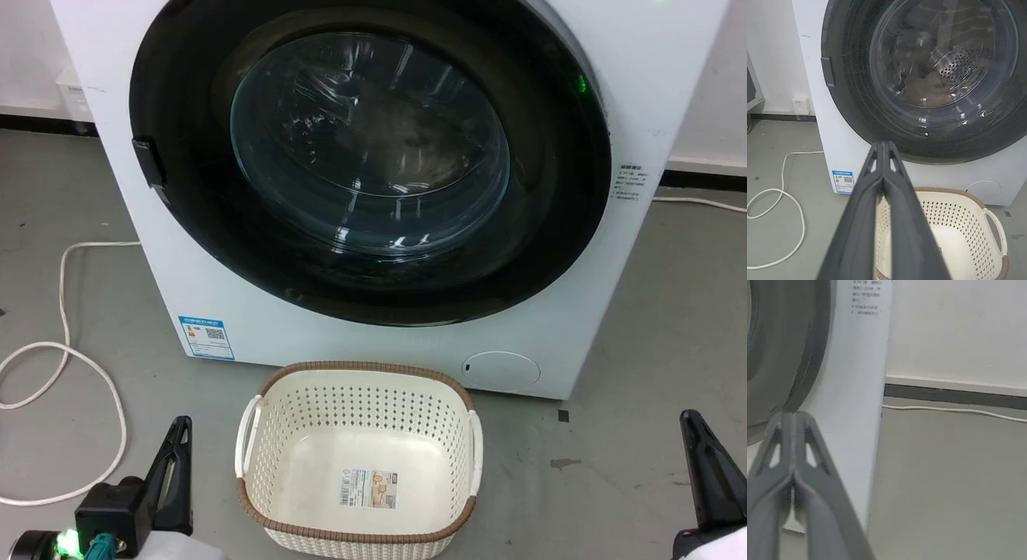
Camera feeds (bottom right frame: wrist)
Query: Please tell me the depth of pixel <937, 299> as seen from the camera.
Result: 90.5 cm.
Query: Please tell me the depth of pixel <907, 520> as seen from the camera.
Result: 73.7 cm.
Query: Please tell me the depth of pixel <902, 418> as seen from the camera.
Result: 101.1 cm.
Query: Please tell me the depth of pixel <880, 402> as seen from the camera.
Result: 45.3 cm.
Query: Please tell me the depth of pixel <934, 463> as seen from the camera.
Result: 88.1 cm.
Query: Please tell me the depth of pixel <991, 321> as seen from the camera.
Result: 93.5 cm.
